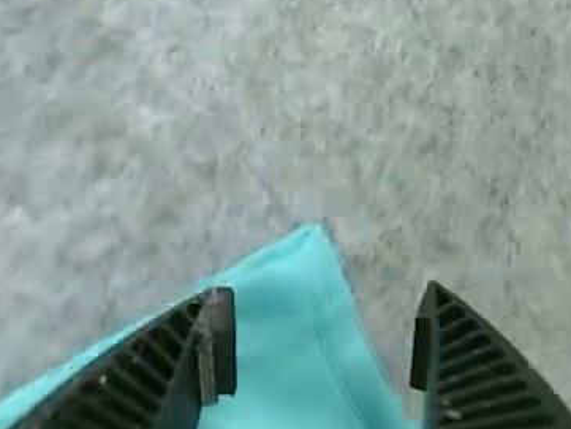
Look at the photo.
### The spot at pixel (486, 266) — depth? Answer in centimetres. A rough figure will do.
16 cm.

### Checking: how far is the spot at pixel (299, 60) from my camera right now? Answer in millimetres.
146 mm.

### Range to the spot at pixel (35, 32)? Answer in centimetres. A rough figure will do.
13 cm.

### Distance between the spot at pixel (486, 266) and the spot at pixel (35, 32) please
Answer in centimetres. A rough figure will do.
11 cm.

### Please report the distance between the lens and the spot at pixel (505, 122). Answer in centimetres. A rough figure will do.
16 cm.

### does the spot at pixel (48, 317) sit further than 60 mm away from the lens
Yes.

